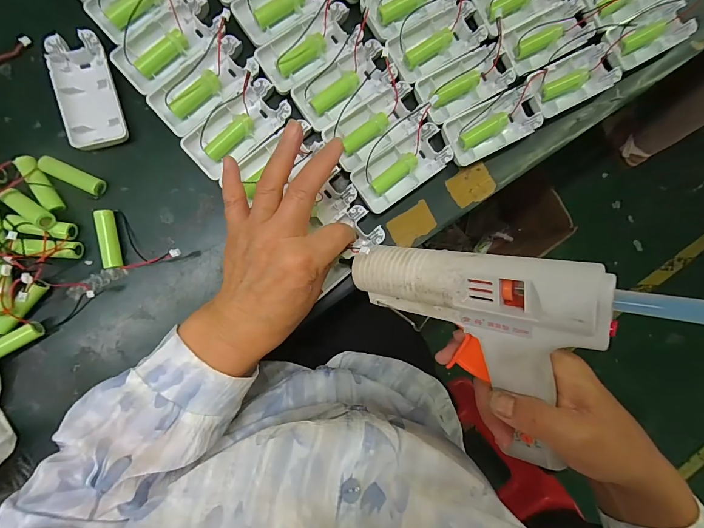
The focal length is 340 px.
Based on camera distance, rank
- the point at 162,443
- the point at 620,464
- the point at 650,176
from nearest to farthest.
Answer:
the point at 620,464
the point at 162,443
the point at 650,176

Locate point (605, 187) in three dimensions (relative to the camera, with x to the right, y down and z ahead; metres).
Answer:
(0.800, -0.241, 1.070)

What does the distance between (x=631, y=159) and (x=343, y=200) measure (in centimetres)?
109.9

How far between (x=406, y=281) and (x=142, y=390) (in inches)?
7.84

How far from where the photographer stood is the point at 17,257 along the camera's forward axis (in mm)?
269

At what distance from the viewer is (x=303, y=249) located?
0.24 m

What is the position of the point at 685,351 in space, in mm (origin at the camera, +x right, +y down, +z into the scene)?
(1148, 302, 1166)

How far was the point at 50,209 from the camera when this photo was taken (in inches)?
11.10

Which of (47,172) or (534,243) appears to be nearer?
(47,172)

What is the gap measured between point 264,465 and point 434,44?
368mm

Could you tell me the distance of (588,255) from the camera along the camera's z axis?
1.09 meters

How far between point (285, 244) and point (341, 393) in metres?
0.18

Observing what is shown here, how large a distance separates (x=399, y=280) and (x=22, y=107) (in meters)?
0.35

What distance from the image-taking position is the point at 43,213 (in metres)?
0.27

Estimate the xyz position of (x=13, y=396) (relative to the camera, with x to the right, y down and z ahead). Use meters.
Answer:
(-0.289, 0.113, 0.289)

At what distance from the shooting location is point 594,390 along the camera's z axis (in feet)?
0.73

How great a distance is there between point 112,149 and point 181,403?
8.96 inches

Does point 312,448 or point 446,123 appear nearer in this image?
point 312,448

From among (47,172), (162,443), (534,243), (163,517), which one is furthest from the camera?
(534,243)

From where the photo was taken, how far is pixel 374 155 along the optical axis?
1.024 feet

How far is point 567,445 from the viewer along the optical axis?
0.21m

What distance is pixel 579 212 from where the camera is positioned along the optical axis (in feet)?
3.62

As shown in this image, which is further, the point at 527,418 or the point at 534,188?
the point at 534,188
